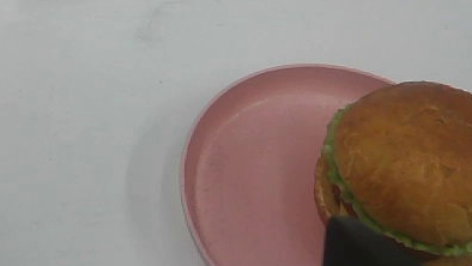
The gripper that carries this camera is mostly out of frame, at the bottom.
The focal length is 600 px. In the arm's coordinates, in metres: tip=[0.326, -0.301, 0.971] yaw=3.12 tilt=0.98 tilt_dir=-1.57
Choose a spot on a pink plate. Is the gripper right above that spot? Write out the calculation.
Pink plate: pixel (249, 187)
Going straight down, the gripper lands: below the image
Gap right in the image ≈ 0.065 m
Gap up in the image ≈ 0.139 m
Image right, in the arm's axes = (cos(yaw), sin(yaw)) = (cos(3.12), sin(3.12)) = (-1.000, 0.022)
Image up, in the arm's axes = (-sin(yaw), cos(yaw)) = (-0.022, -1.000)
Move = gap right · image right + gap up · image up = 0.065 · (-1.000, 0.022) + 0.139 · (-0.022, -1.000) = (-0.068, -0.138) m
Target = tip + move = (0.326, -0.301) + (-0.068, -0.138) = (0.258, -0.439) m
Length of the move = √((-0.068)² + (-0.138)²) = 0.154 m
Lined up (within 0.02 m)? 0.154 ≥ 0.02, so no
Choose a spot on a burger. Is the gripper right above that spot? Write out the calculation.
Burger: pixel (429, 157)
Going straight down, the gripper lands: below the image
Gap right in the image ≈ 0.142 m
Gap up in the image ≈ 0.110 m
Image right, in the arm's axes = (cos(yaw), sin(yaw)) = (cos(3.12), sin(3.12)) = (-1.000, 0.022)
Image up, in the arm's axes = (-sin(yaw), cos(yaw)) = (-0.022, -1.000)
Move = gap right · image right + gap up · image up = 0.142 · (-1.000, 0.022) + 0.110 · (-0.022, -1.000) = (-0.144, -0.107) m
Target = tip + move = (0.326, -0.301) + (-0.144, -0.107) = (0.182, -0.408) m
Length of the move = √((-0.144)² + (-0.107)²) = 0.179 m
Lined up (within 0.02 m)? 0.179 ≥ 0.02, so no
